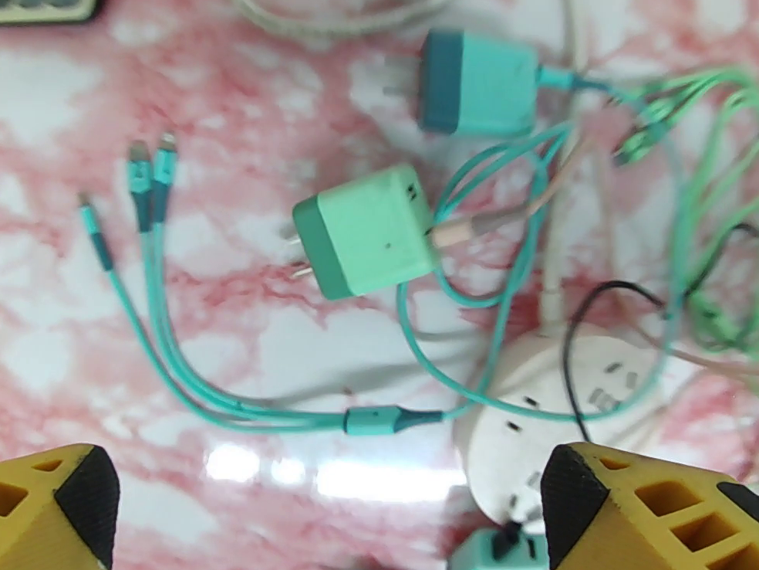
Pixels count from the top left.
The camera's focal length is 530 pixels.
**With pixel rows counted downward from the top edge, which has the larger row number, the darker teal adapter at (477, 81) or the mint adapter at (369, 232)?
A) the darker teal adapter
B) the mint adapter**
B) the mint adapter

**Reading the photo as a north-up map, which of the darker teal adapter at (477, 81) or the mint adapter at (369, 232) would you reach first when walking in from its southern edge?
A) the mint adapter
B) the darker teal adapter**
A) the mint adapter

